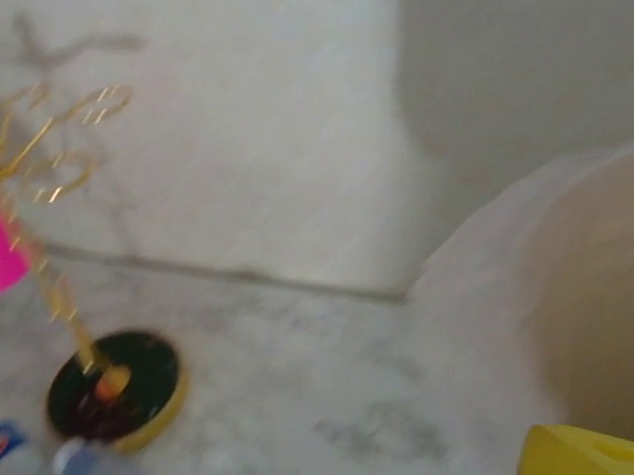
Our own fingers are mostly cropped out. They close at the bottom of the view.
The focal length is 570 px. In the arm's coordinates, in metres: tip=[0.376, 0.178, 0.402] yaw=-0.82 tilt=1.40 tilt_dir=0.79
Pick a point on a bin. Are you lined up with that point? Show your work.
Bin: at (583, 289)
Going straight down, the gripper lands: below the image
Offset right in the image ≈ 0.138 m
Offset up in the image ≈ 0.149 m
Image right, in the arm's axes = (cos(yaw), sin(yaw)) = (cos(-0.82), sin(-0.82)) = (0.682, -0.731)
Image up, in the arm's axes = (-sin(yaw), cos(yaw)) = (0.731, 0.682)
Move = offset right × image right + offset up × image up = 0.138 × (0.682, -0.731) + 0.149 × (0.731, 0.682) = (0.203, 0.001) m
Goal = tip + move = (0.376, 0.178) + (0.203, 0.001) = (0.579, 0.179) m
Length of the move = √(0.203² + 0.001²) = 0.203 m
Lined up (within 0.02 m)? 0.203 ≥ 0.02, so no
